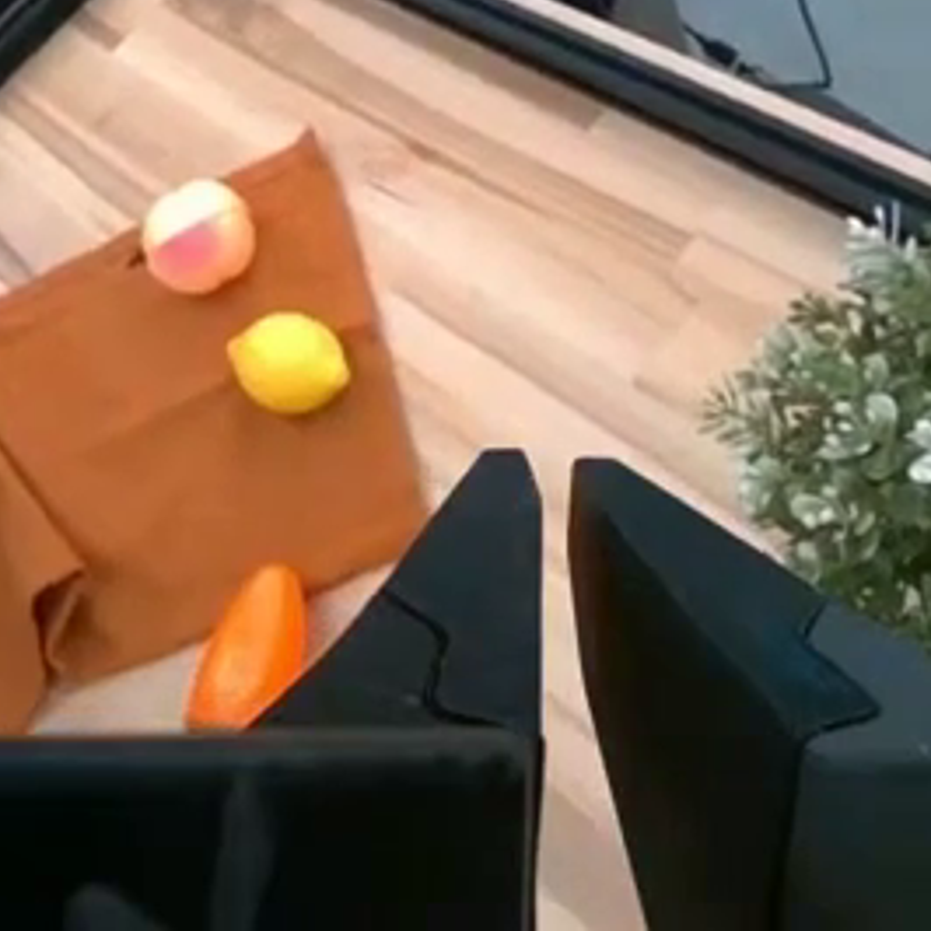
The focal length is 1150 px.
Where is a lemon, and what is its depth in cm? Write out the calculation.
Position in the image: (292, 369)
Edges: (241, 387), (338, 338)
Apparent span = sqrt((338 - 241)^2 + (387 - 338)^2) = 109 px
Physical span ≈ 4.7 cm
Depth = focal length * physical span / apparent span = 1150 * 4.7 / 109 = 49.6 cm
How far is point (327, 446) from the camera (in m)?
0.495
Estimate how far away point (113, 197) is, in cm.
62.2
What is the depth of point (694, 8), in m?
1.622
